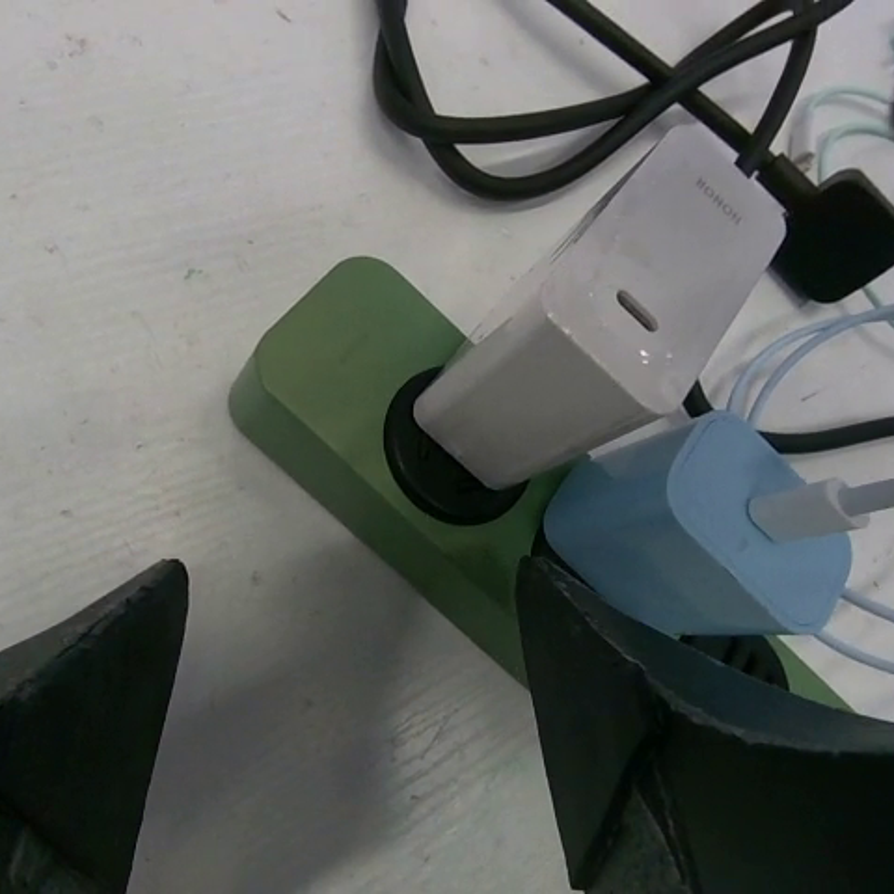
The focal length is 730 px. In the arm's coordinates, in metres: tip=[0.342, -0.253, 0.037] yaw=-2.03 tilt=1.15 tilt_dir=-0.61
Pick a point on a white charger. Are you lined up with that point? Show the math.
White charger: at (595, 349)
Going straight down, the gripper lands at: (320, 585)
Gap right in the picture ≈ 0.019 m
Gap up in the picture ≈ 0.027 m
Picture right, in the arm's axes = (cos(yaw), sin(yaw)) = (cos(-2.03), sin(-2.03)) = (-0.443, -0.896)
Picture up, in the arm's axes = (-sin(yaw), cos(yaw)) = (0.896, -0.443)
Move = gap right * picture right + gap up * picture up = 0.019 * (-0.443, -0.896) + 0.027 * (0.896, -0.443) = (0.016, -0.029) m
Goal = tip + move = (0.342, -0.253) + (0.016, -0.029) = (0.358, -0.282) m
Length of the move = sqrt(0.016^2 + (-0.029)^2) = 0.033 m
Lined up (within 0.02 m)? 0.033 >= 0.02, so no
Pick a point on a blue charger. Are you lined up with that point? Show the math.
Blue charger: at (649, 520)
Going straight down, the gripper lands at: (320, 585)
Gap right in the picture ≈ 0.045 m
Gap up in the picture ≈ 0.007 m
Picture right, in the arm's axes = (cos(yaw), sin(yaw)) = (cos(-2.03), sin(-2.03)) = (-0.443, -0.896)
Picture up, in the arm's axes = (-sin(yaw), cos(yaw)) = (0.896, -0.443)
Move = gap right * picture right + gap up * picture up = 0.045 * (-0.443, -0.896) + 0.007 * (0.896, -0.443) = (-0.014, -0.043) m
Goal = tip + move = (0.342, -0.253) + (-0.014, -0.043) = (0.328, -0.296) m
Length of the move = sqrt((-0.014)^2 + (-0.043)^2) = 0.045 m
Lined up (within 0.02 m)? 0.045 >= 0.02, so no
